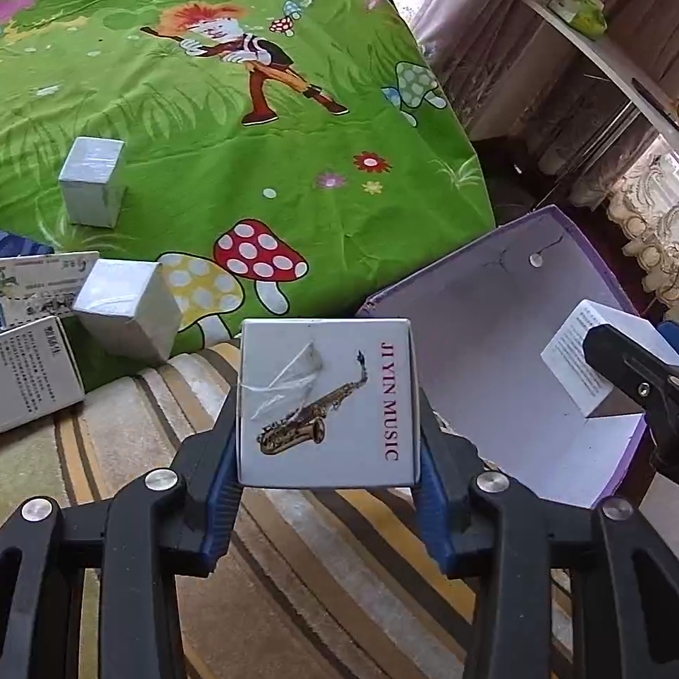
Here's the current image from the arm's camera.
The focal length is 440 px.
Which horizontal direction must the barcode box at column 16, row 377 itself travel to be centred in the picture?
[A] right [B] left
[A]
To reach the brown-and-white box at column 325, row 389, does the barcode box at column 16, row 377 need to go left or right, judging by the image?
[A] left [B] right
[B]
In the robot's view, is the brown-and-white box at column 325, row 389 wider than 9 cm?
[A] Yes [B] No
[B]
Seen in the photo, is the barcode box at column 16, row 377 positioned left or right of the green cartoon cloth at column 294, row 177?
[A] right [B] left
[B]
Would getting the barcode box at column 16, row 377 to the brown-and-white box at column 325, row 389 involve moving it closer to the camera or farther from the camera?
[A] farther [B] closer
[B]
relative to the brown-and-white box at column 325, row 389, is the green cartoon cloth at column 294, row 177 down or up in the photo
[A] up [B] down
[A]
